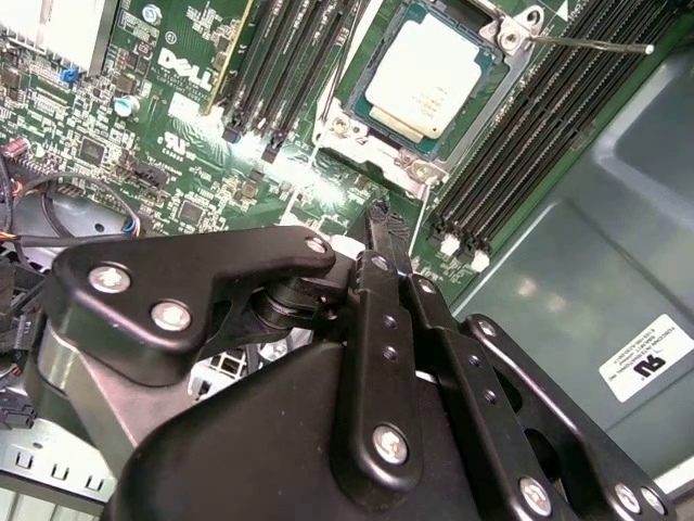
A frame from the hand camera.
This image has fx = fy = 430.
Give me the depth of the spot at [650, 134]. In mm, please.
around 191 millimetres

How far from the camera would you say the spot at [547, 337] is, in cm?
around 18.6 centimetres

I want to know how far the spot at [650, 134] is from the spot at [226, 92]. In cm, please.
around 19.2 centimetres

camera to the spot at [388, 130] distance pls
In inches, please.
around 8.2 inches

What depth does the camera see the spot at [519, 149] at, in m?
around 0.215 metres

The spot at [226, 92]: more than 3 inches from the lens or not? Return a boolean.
true

